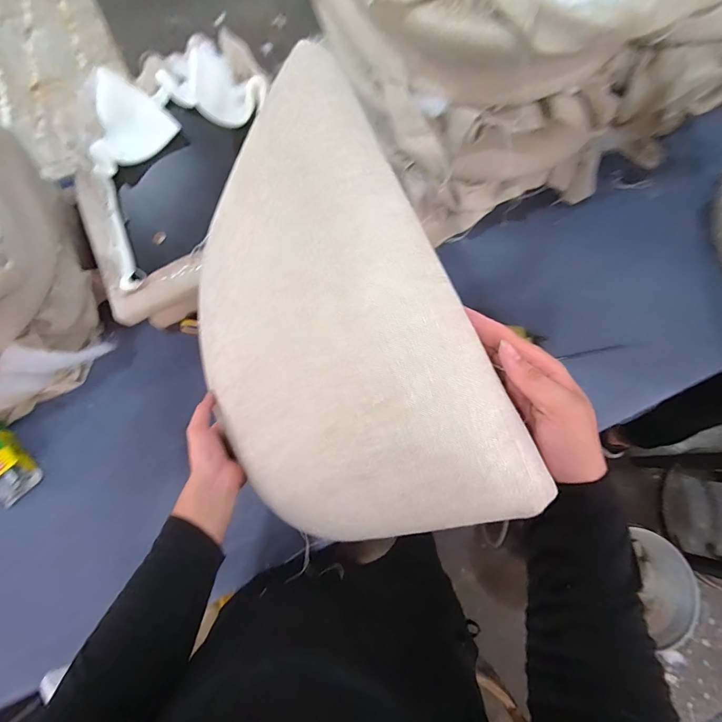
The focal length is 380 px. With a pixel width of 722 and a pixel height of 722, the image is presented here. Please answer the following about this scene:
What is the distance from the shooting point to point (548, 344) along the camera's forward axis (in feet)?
2.757

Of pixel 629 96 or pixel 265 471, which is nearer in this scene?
pixel 265 471

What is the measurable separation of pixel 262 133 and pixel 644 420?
138.7 cm

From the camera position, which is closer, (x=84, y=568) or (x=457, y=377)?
(x=457, y=377)

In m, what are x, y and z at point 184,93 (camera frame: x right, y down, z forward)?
(-0.357, -0.540, 0.766)

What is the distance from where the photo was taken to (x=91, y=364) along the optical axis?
76.2cm

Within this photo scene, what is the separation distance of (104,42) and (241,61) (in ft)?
6.533

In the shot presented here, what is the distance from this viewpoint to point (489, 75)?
49.5 centimetres

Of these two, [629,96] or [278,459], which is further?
[629,96]

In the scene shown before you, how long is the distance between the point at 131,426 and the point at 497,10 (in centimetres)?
85.4

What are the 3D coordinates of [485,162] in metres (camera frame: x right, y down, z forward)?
(0.222, -0.354, 0.677)

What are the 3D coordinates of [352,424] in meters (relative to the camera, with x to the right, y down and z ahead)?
(-0.007, 0.058, 0.345)

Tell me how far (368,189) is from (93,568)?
836mm

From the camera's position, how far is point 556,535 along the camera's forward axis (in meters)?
0.303

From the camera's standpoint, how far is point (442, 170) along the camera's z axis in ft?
1.968

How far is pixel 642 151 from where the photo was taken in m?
0.886

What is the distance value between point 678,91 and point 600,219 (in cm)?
26.3

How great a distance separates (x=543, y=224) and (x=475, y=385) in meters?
0.737

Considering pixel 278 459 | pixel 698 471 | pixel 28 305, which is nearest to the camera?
pixel 278 459

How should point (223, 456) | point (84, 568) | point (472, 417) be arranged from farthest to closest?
point (84, 568) > point (223, 456) > point (472, 417)

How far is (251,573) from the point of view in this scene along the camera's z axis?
647 mm

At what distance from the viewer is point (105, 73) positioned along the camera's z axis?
0.706 metres

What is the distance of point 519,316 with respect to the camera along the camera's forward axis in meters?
0.867
